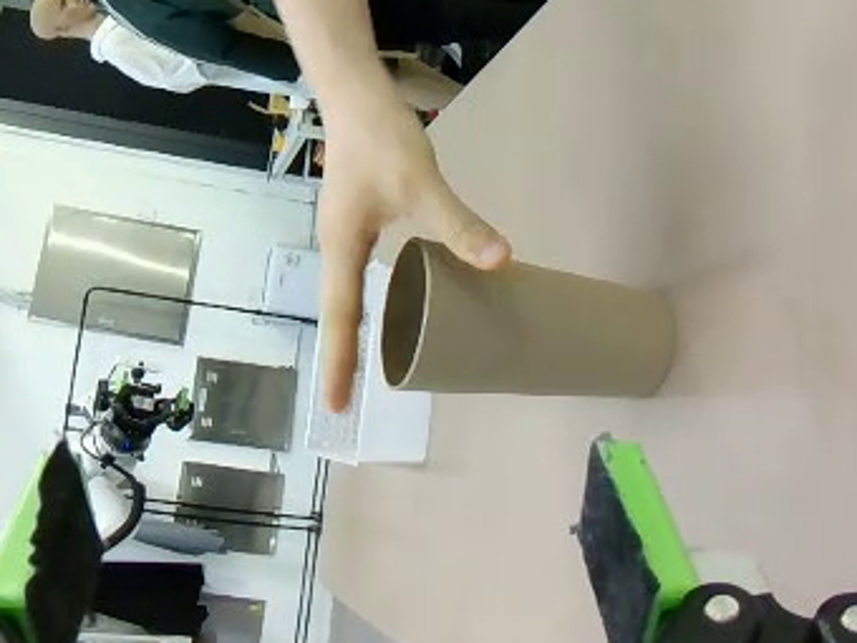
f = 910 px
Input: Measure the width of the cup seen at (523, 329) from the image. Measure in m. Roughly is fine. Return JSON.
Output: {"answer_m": 0.07}
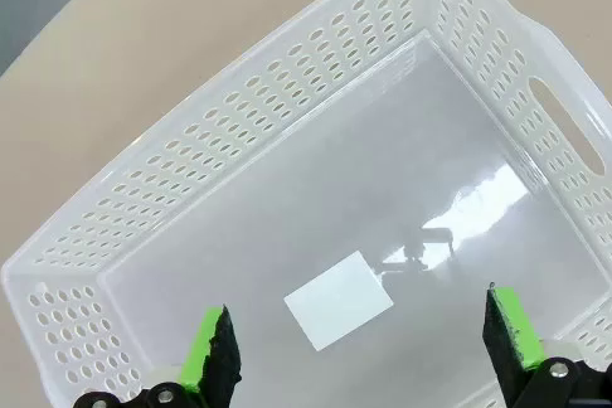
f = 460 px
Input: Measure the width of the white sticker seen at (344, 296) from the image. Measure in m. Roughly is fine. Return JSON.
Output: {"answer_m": 0.03}
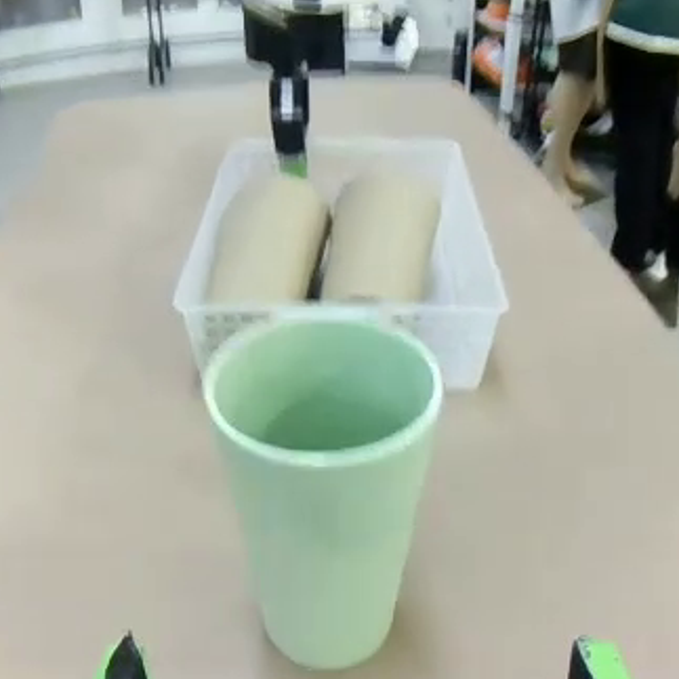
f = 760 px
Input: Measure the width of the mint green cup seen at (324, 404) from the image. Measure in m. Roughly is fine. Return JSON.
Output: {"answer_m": 0.07}
